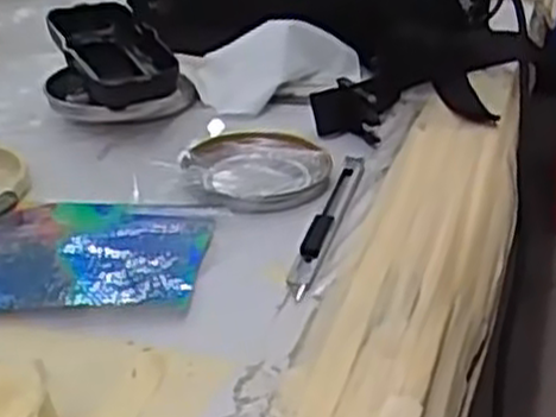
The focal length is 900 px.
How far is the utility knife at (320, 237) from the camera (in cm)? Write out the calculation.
Edge pixels: (358, 157), (292, 295)
Actual size across the line of sight: about 7.7 cm
Apparent size = sqrt((358 - 292)^2 + (295 - 157)^2) = 153 px
Depth = focal length * actual size / apparent size = 900 * 7.7 / 153 = 45.3 cm
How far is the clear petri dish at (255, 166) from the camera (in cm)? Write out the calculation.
Edge pixels: (181, 170), (332, 170)
Actual size across the line of sight: about 8.2 cm
Apparent size = 332 - 181 = 151 px
Depth = focal length * actual size / apparent size = 900 * 8.2 / 151 = 48.9 cm
